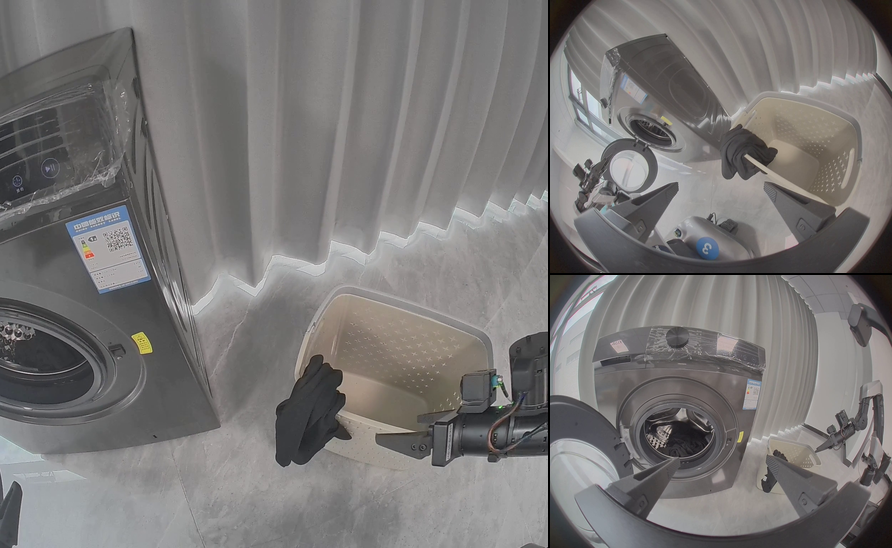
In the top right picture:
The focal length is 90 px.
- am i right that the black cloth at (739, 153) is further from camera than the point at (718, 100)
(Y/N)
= N
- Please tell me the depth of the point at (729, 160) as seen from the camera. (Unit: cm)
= 27.1
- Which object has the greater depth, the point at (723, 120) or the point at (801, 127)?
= point at (723, 120)
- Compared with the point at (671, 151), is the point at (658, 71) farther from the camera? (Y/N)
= N
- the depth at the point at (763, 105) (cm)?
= 34.8
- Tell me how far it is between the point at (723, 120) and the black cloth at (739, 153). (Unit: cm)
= 49.2
